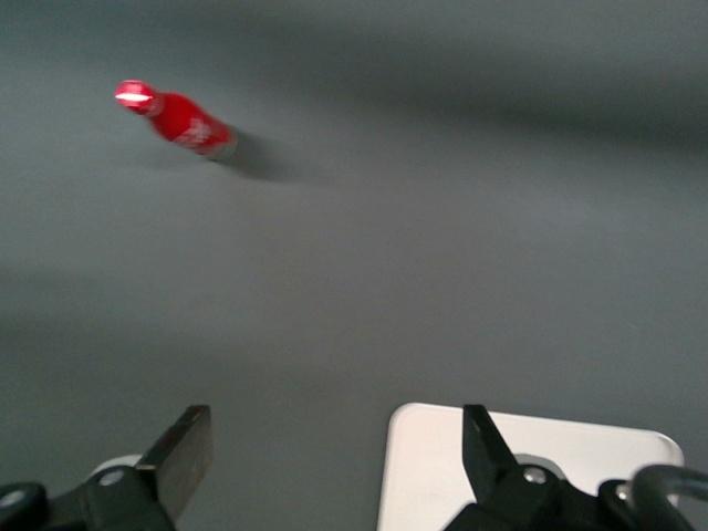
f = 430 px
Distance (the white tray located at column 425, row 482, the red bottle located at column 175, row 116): 54 cm
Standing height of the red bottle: 18 cm
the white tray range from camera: 57 cm
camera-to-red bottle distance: 42 cm
